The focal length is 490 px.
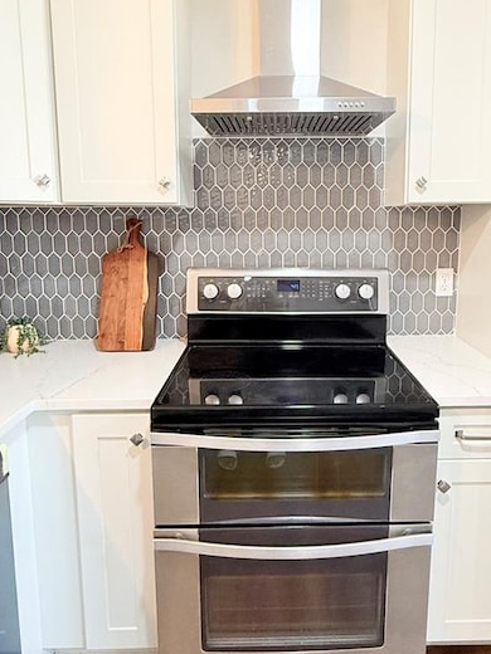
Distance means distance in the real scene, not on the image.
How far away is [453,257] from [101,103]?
1.44 meters

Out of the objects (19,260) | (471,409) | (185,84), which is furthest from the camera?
(19,260)

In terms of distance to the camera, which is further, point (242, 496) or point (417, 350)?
point (417, 350)

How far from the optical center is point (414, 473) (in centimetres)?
136

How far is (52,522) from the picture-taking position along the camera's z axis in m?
1.50

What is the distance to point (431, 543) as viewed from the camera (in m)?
1.40

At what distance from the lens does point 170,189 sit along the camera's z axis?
1585 mm

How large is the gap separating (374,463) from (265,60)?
1.31m

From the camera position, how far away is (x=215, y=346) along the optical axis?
1.88 metres

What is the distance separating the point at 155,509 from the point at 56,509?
0.31 metres

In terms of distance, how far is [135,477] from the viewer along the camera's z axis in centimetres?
145

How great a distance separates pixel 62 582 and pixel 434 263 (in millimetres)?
1689

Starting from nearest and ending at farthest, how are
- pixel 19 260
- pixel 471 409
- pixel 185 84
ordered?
pixel 471 409 < pixel 185 84 < pixel 19 260

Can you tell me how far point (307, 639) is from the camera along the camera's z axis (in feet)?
4.90

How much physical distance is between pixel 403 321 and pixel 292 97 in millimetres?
1037

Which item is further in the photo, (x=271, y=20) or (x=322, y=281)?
(x=322, y=281)

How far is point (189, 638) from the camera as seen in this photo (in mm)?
1485

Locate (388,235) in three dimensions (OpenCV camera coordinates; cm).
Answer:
(58, -37, 191)

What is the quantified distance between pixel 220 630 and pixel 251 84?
5.35 ft

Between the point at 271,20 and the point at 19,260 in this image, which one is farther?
the point at 19,260

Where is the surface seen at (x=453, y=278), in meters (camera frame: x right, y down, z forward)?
(0.86, -0.20, 1.93)

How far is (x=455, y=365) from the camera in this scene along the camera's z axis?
1.63 metres

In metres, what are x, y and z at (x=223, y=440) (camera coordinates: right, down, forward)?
(-0.05, 0.29, 1.33)
